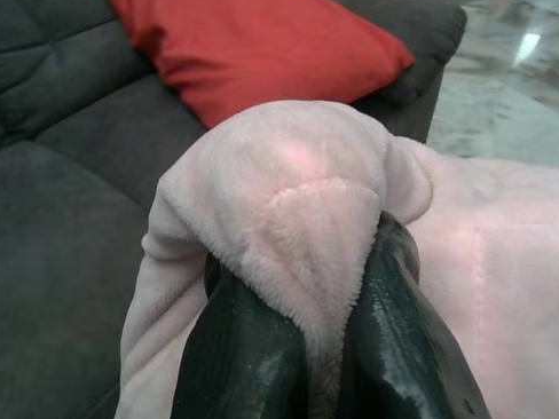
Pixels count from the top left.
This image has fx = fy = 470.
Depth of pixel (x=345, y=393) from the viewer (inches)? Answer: 2.4 in
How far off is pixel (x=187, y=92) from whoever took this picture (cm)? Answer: 79.4 cm
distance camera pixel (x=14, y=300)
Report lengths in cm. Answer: 53.3 cm
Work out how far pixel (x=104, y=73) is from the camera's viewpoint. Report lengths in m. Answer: 0.902 m
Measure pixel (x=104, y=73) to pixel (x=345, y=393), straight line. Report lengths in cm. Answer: 95.7 cm
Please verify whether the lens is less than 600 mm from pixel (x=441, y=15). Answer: no
